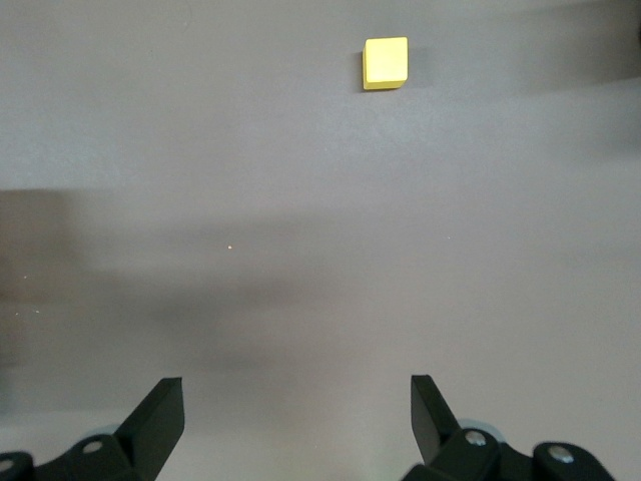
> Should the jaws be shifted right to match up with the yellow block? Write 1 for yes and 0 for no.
1
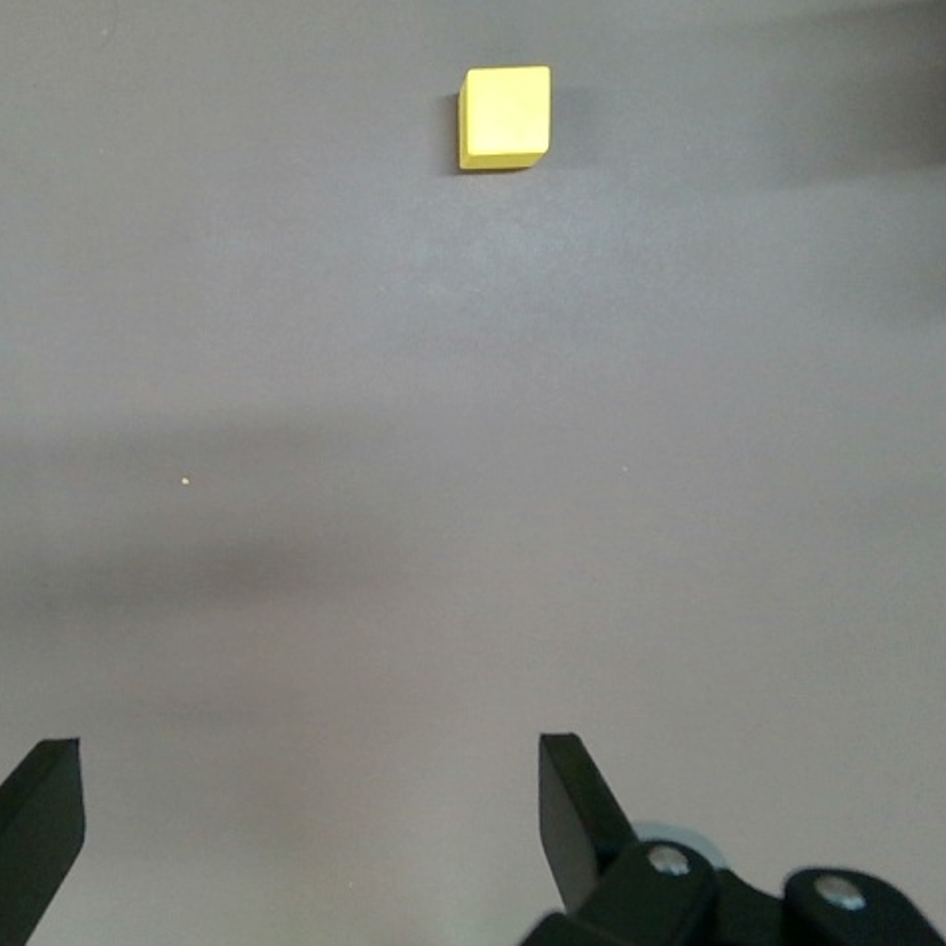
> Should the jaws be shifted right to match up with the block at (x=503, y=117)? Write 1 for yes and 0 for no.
1
